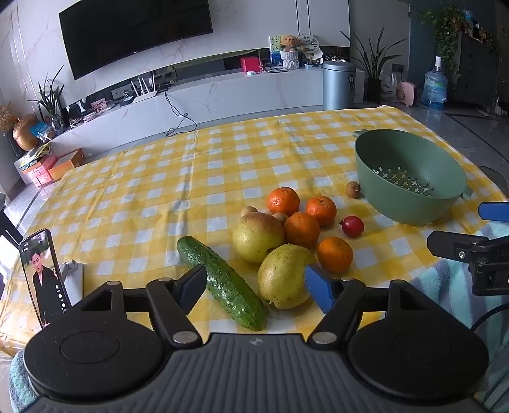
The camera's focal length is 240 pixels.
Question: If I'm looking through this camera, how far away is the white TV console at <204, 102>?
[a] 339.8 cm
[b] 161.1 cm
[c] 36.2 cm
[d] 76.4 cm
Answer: [b]

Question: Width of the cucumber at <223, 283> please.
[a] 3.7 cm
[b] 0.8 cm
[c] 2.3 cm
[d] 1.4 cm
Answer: [a]

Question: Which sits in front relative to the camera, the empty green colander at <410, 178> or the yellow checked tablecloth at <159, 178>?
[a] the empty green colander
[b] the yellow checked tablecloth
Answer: [a]

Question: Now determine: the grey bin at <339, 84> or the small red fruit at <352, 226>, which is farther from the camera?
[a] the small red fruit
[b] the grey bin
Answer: [b]

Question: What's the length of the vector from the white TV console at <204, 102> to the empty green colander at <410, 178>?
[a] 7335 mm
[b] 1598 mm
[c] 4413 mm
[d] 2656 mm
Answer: [b]

